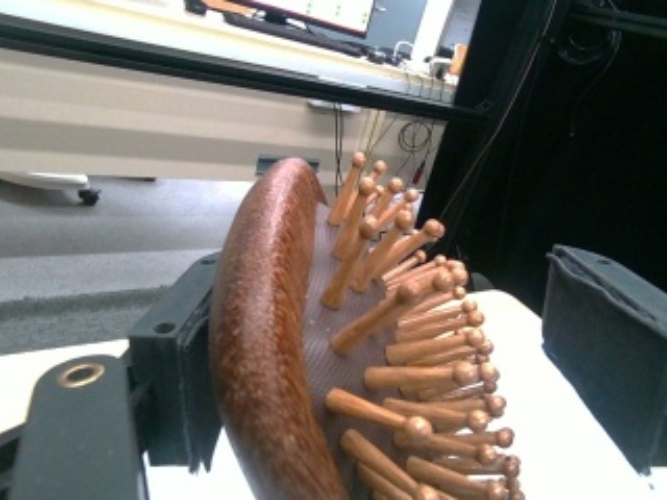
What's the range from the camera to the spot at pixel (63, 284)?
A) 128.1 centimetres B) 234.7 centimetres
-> A
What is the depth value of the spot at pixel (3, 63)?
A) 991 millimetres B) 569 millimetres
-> A
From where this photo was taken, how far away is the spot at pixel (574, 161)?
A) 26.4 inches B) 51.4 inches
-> B
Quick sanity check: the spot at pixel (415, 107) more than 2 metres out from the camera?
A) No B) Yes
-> A
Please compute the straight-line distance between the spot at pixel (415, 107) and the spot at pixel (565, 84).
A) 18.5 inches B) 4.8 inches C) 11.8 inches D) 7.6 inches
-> A
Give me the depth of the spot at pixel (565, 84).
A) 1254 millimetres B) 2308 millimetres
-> A
